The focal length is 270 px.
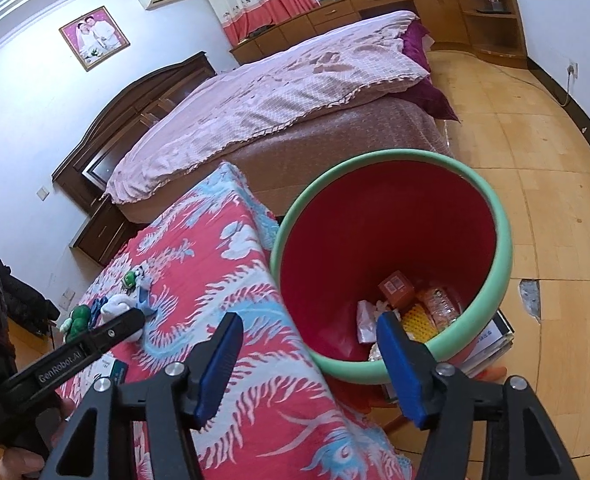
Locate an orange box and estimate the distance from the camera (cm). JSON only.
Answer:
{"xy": [395, 290], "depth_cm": 39.6}

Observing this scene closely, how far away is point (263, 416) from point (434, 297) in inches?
13.30

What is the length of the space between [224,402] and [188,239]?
0.238m

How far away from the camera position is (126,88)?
178.1cm

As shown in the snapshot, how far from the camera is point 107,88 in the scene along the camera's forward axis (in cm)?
166.7

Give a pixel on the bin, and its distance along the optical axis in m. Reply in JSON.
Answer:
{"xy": [504, 246], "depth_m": 0.147}

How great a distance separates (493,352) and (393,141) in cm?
51.2

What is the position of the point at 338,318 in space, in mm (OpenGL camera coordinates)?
(63, -115, -375)

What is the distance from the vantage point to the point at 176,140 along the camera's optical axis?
1.227 meters

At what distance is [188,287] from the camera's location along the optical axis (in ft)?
0.910

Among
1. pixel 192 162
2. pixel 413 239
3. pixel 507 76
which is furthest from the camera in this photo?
pixel 507 76

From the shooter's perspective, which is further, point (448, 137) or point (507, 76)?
point (507, 76)

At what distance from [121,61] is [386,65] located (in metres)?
2.562

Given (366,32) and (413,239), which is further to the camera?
(366,32)

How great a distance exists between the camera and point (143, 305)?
273mm

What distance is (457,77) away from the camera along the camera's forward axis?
4.524 feet

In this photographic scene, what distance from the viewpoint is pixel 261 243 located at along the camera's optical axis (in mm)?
292

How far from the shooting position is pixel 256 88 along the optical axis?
1.159 metres

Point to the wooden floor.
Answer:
(568, 207)

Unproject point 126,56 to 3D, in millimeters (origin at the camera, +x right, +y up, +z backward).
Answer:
(-1652, 1781, -1736)
